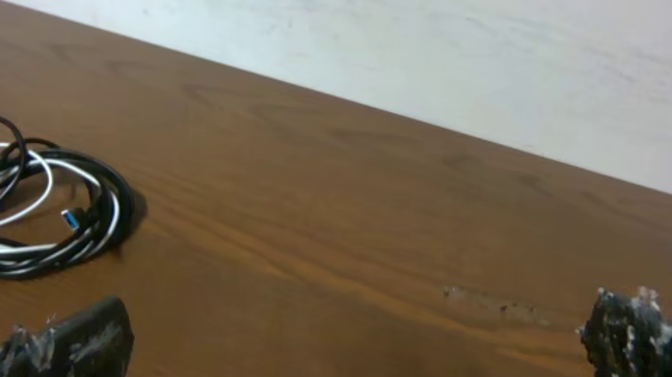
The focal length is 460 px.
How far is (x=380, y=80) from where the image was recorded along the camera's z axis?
60.2cm

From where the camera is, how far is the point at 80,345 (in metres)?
0.08

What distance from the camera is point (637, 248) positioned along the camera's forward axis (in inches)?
17.02

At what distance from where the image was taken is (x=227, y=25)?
62.7cm

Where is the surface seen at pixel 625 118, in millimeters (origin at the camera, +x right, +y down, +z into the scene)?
(353, -86, 540)

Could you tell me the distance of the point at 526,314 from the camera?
33.7cm

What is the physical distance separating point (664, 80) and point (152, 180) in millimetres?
563

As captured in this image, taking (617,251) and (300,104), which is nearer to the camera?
(617,251)

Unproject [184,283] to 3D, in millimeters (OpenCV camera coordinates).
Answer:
(-102, 64, 311)

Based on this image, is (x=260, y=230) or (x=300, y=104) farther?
(x=300, y=104)

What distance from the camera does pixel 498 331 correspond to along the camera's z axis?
319 millimetres

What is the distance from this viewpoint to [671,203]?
0.52 metres

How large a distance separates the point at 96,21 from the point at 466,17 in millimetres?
541

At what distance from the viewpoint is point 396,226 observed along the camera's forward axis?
0.40 m

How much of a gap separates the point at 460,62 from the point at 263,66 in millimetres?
272

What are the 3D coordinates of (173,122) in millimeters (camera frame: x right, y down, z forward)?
(-172, -70, 484)

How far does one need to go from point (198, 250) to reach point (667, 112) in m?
0.55

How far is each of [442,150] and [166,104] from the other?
32.2 centimetres

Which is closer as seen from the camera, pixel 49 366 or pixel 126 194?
pixel 49 366

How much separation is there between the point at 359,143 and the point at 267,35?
22.3 centimetres

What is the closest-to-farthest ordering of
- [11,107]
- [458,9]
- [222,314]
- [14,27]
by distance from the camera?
1. [222,314]
2. [11,107]
3. [458,9]
4. [14,27]

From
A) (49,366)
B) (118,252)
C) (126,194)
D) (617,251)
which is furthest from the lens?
(617,251)

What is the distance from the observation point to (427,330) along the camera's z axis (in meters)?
0.31
